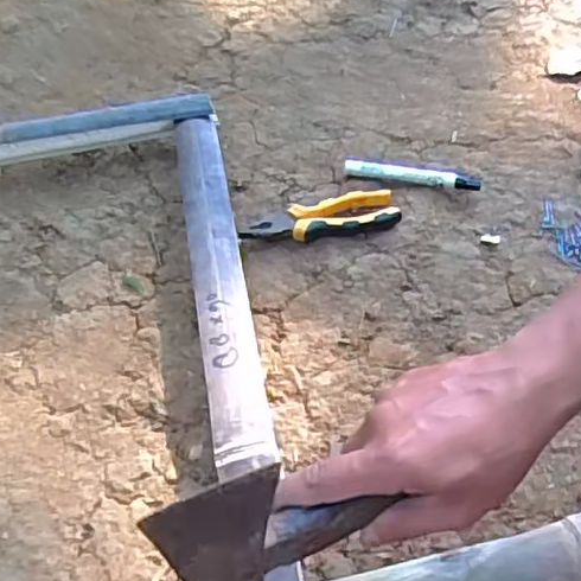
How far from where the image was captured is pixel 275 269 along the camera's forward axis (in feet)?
2.240

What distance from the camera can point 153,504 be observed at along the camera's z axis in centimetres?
55.5

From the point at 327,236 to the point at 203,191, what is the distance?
0.128 meters

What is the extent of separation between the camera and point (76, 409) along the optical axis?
61.8 cm

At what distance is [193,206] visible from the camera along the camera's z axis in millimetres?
684

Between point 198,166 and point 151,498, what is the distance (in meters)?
0.326

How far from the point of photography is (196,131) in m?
0.759

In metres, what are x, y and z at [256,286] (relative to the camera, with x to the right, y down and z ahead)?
(-0.030, -0.005, 0.678)

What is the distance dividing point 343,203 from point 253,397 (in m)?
0.243

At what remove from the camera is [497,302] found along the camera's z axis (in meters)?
0.646

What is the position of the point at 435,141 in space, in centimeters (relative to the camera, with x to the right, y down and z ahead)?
(16.4, -16.8, 79.2)

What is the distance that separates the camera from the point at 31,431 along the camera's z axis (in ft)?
1.997

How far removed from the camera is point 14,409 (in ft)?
2.038

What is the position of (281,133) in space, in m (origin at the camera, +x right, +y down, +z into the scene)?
(-0.009, -0.181, 0.818)

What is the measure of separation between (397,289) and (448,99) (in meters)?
0.311

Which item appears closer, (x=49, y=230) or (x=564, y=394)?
(x=564, y=394)

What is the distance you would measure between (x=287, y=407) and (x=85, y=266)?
0.826ft

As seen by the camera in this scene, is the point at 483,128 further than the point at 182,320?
Yes

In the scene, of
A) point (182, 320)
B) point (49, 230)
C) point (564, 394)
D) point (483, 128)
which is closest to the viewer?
point (564, 394)

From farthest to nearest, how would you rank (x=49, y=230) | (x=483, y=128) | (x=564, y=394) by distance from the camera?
1. (x=483, y=128)
2. (x=49, y=230)
3. (x=564, y=394)

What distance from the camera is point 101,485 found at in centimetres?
56.9

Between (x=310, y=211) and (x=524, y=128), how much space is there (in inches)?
11.57
